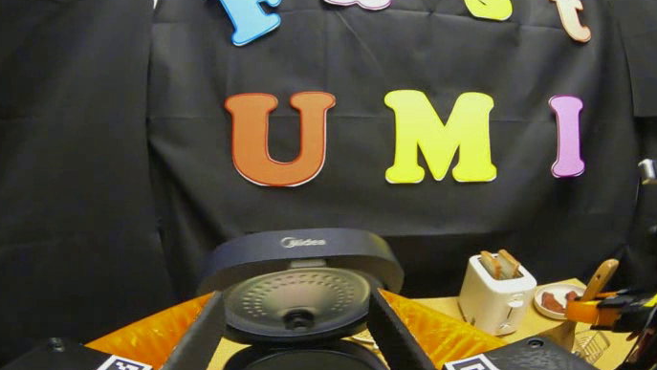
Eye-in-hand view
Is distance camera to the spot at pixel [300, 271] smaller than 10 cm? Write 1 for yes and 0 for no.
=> 0
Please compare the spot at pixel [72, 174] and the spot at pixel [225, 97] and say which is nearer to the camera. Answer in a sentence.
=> In the depth comparison of the spot at pixel [72, 174] and the spot at pixel [225, 97], the closer one is the spot at pixel [72, 174].
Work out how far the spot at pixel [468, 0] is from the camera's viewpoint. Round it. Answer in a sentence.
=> Seen from the camera, the spot at pixel [468, 0] lies at a depth of 69 cm.
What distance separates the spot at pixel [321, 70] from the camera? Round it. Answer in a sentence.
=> The distance between the camera and the spot at pixel [321, 70] comes out to 78 cm.
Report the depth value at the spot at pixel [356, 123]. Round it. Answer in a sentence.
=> The distance between the lens and the spot at pixel [356, 123] is 80 cm.
